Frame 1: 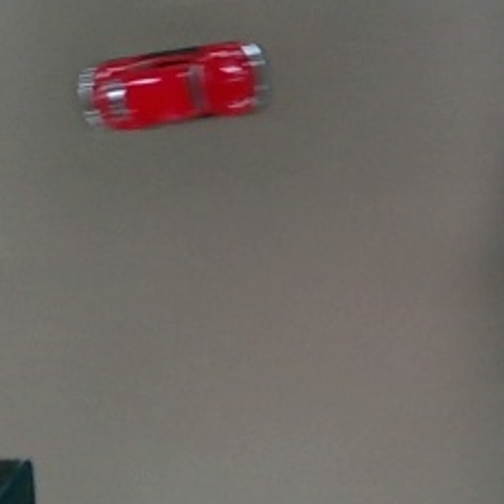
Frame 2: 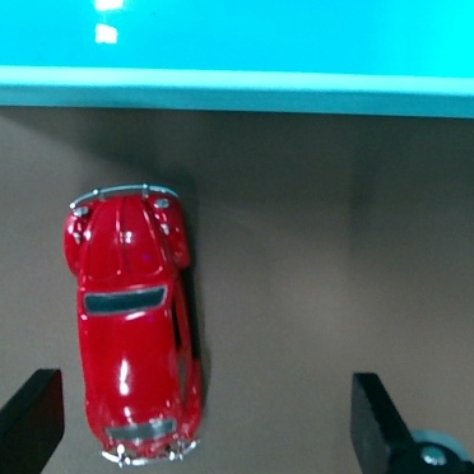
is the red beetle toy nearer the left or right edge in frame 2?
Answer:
left
